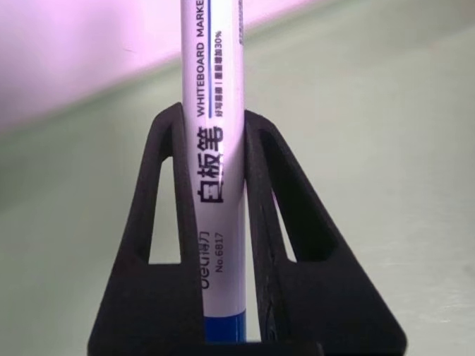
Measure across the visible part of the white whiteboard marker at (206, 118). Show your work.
Actual size: about 1.5 cm
Edges: (184, 119), (243, 117)
Size in pixels = sqrt((243 - 184)^2 + (119 - 117)^2) = 59 px
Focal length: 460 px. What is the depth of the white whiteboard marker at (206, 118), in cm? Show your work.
Distance from the camera = focal length * actual size / size in pixels = 460 * 1.5 / 59 = 11.7 cm
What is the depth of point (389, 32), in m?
0.243
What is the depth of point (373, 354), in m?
0.065
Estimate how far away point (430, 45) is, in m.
0.239
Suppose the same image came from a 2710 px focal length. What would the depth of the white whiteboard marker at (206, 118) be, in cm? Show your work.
Distance from the camera = focal length * actual size / size in pixels = 2710 * 1.5 / 59 = 68.9 cm
